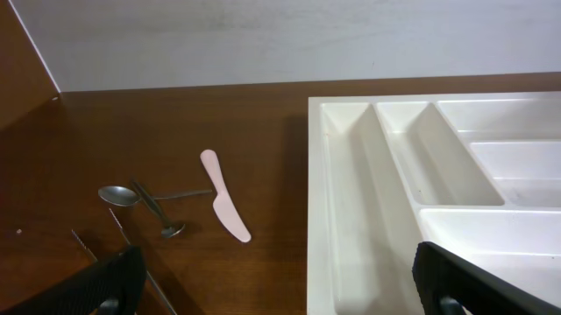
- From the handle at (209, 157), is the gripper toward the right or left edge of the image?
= right
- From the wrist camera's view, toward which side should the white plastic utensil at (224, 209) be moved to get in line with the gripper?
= right
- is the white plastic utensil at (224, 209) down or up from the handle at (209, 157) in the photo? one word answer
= down
